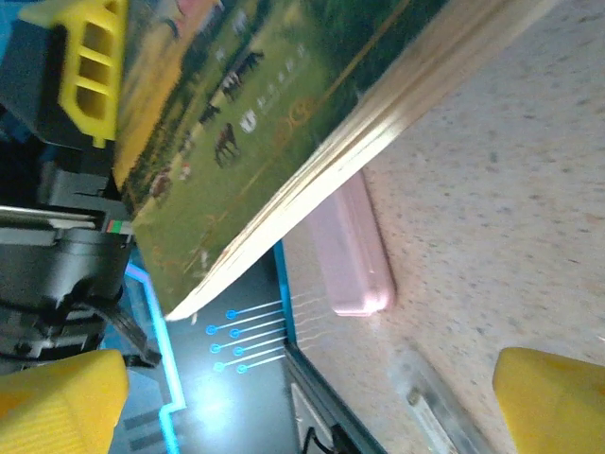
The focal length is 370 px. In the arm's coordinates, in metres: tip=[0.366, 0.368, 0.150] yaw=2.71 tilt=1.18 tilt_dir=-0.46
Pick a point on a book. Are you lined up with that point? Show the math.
Book: at (257, 103)
Going straight down, the gripper lands: right of the picture
Offset right in the picture ~ -0.024 m
Offset up in the picture ~ 0.060 m
Picture right, in the arm's axes = (cos(yaw), sin(yaw)) = (cos(2.71), sin(2.71)) = (-0.908, 0.418)
Picture up, in the arm's axes = (-sin(yaw), cos(yaw)) = (-0.418, -0.908)
Move = offset right * picture right + offset up * picture up = -0.024 * (-0.908, 0.418) + 0.060 * (-0.418, -0.908) = (-0.003, -0.065) m
Goal = tip + move = (0.366, 0.368) + (-0.003, -0.065) = (0.363, 0.303) m
Length of the move = sqrt((-0.003)**2 + (-0.065)**2) = 0.065 m
Lined up (within 0.02 m)? 0.065 >= 0.02, so no
